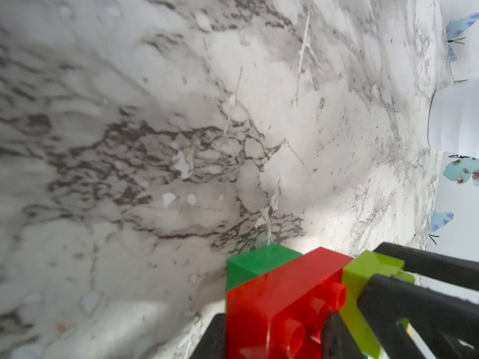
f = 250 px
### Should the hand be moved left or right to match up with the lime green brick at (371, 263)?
The side of the gripper that the lime green brick at (371, 263) is on is the right.

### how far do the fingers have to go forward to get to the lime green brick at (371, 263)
Ignoring sideways offset, the lime green brick at (371, 263) is ahead of the fingertips along the approach axis by 14 mm.

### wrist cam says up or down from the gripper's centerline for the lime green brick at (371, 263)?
To point right at the lime green brick at (371, 263), the image-frame shift for the gripper is up.

